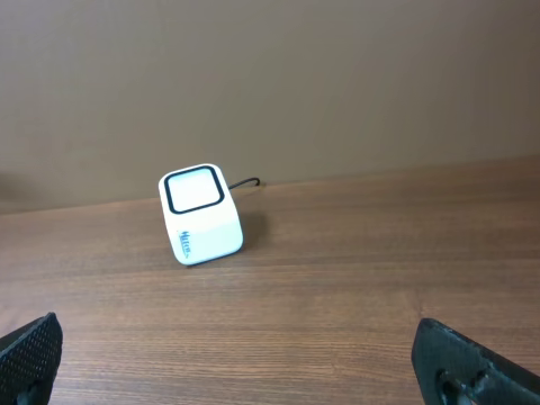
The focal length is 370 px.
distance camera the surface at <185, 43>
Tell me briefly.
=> Depth: 531 millimeters.
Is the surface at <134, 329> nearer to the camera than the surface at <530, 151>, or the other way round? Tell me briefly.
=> The surface at <134, 329>, it seems.
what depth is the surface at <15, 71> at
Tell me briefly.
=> About 572 millimeters from the camera.
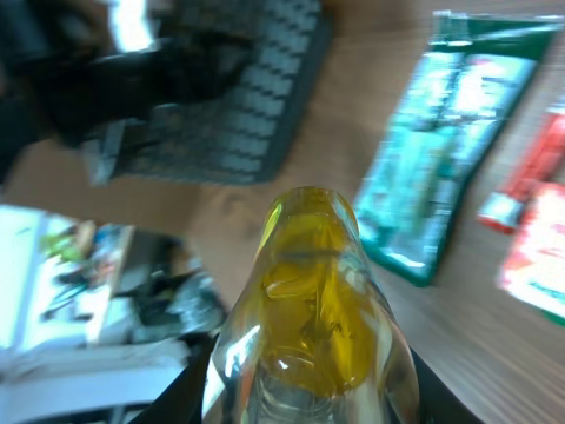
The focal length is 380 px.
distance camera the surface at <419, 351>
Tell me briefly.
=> Depth: 399 millimeters.
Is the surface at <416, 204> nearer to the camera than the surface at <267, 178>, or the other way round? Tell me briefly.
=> The surface at <416, 204>, it seems.
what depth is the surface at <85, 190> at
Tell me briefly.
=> About 884 millimeters from the camera.
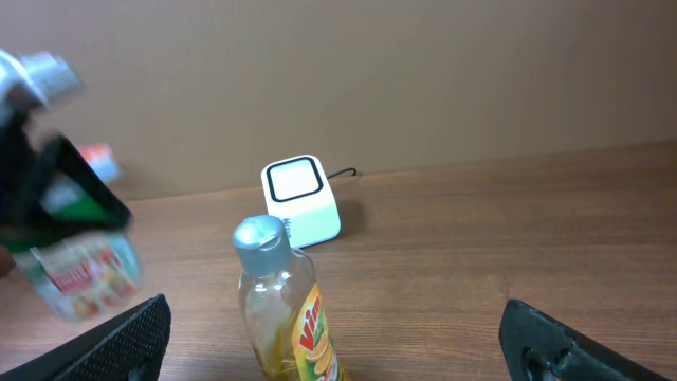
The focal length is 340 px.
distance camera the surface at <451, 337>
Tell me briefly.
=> Depth: 298 millimeters.
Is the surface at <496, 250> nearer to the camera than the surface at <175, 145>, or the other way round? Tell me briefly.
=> The surface at <496, 250>, it seems.
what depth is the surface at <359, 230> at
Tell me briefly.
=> About 477 millimeters from the camera.
